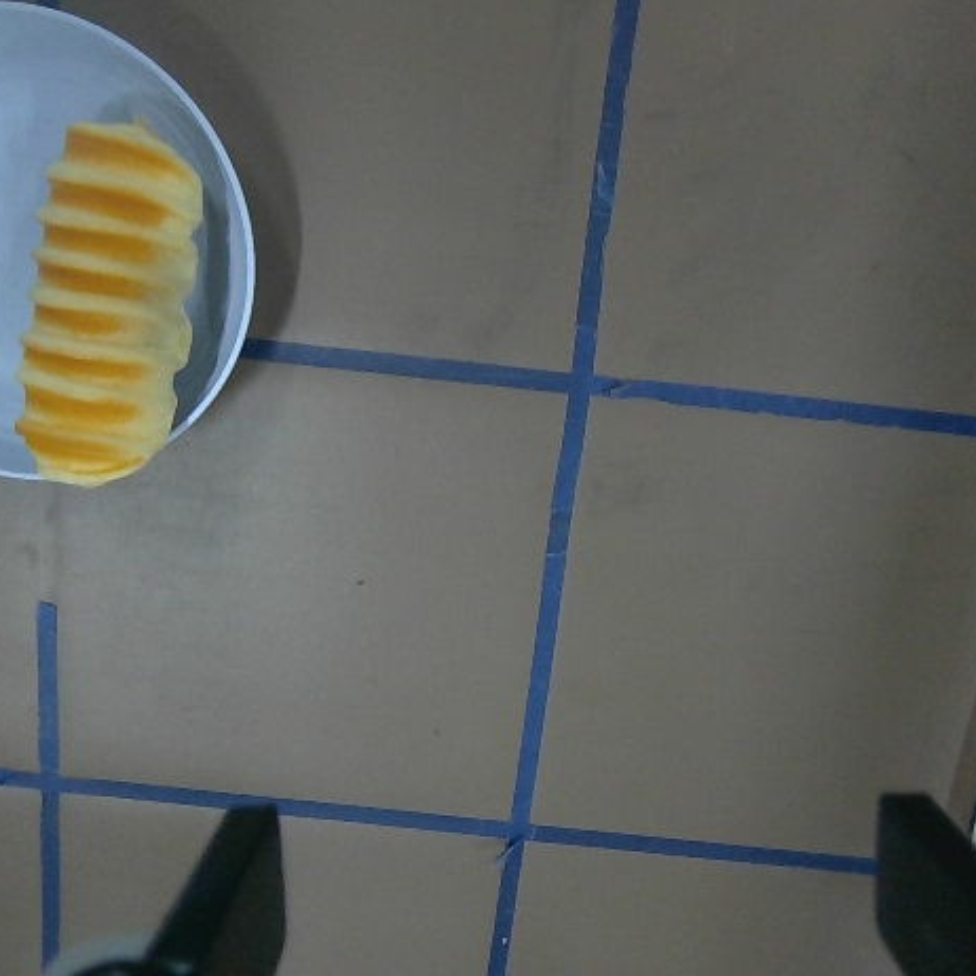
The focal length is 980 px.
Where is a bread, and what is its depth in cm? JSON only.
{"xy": [108, 336], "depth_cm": 39.7}
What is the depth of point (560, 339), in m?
0.45
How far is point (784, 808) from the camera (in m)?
0.51
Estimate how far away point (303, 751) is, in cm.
50.4
